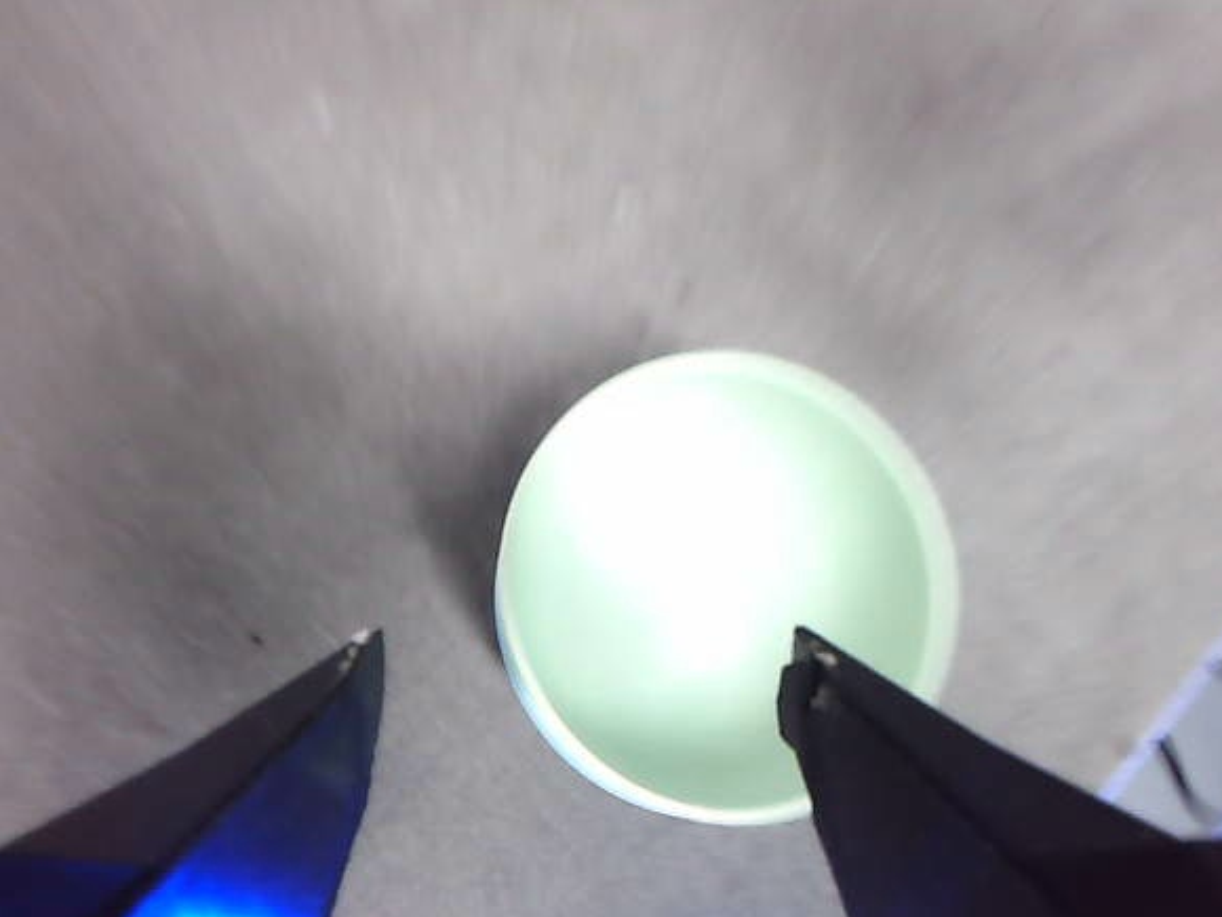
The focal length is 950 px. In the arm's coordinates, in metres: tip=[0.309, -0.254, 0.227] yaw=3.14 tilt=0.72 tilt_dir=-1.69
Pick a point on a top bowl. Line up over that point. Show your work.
Top bowl: pixel (721, 576)
Where the gripper would land: (525, 764)
Error right in the image ≈ 0.073 m
Error up in the image ≈ 0.067 m
Image right, in the arm's axes = (cos(yaw), sin(yaw)) = (cos(3.14), sin(3.14)) = (-1.000, 0.002)
Image up, in the arm's axes = (-sin(yaw), cos(yaw)) = (-0.002, -1.000)
Move = error right · image right + error up · image up = 0.073 · (-1.000, 0.002) + 0.067 · (-0.002, -1.000) = (-0.073, -0.067) m
Goal = tip + move = (0.309, -0.254) + (-0.073, -0.067) = (0.236, -0.321) m
Distance to move = √((-0.073)² + (-0.067)²) = 0.099 m
Lined up before the move (within 0.02 m)? 0.099 ≥ 0.02, so no
